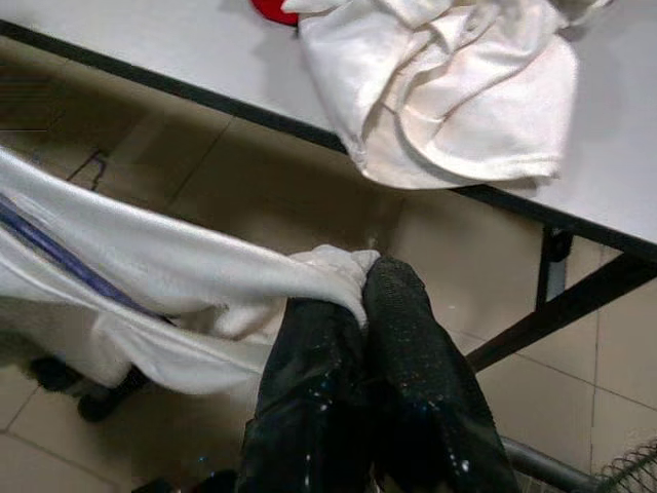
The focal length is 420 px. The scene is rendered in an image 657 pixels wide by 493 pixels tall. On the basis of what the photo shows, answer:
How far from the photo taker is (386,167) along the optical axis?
268 mm

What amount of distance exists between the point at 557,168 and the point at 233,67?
237 millimetres

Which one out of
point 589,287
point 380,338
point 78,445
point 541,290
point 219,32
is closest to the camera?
point 380,338

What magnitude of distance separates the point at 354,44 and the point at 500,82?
9.4 cm

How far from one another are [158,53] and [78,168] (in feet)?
3.231

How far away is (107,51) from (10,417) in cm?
91.0

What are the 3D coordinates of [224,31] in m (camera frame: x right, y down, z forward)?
(-0.083, -0.165, 0.319)

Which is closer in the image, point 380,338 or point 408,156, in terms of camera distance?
point 380,338

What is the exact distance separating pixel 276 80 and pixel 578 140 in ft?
0.743

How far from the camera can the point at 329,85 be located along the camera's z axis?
265mm

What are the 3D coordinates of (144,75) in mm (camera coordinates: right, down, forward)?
(-136, -122, 296)

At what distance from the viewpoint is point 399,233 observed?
1.061m

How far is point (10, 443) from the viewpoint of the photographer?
0.834 metres

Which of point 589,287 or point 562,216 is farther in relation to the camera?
point 589,287

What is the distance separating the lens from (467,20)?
0.249 metres

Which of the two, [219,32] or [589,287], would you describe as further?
[589,287]

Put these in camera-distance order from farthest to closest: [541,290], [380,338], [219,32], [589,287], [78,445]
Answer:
[78,445]
[541,290]
[589,287]
[219,32]
[380,338]

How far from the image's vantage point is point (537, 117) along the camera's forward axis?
0.257 m

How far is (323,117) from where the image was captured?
282mm

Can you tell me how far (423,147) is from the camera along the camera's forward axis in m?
0.260

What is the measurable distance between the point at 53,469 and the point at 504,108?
3.388 feet

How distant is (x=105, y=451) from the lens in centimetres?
84.2

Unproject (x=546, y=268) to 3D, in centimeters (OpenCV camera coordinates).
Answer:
(28.4, 3.4, 53.6)
